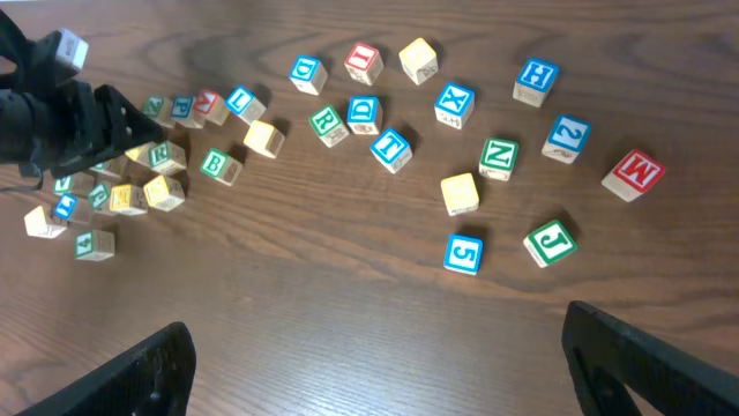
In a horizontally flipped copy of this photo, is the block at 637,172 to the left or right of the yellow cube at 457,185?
left
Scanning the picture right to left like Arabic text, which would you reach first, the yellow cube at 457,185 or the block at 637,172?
the block
